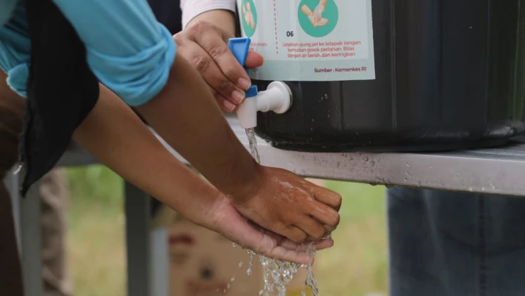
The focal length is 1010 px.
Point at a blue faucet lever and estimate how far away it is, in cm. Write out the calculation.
Position in the image: (241, 58)
Opposite edges: (237, 38), (252, 97)
Size in pixels = √((252 − 237)² + (97 − 38)²) = 61 px
True size ≈ 5.2 cm
Distance from the camera = focal length × true size / size in pixels = 1010 × 5.2 / 61 = 86.1 cm
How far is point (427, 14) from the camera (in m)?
0.817
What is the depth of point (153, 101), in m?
0.763
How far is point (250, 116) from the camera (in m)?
0.863
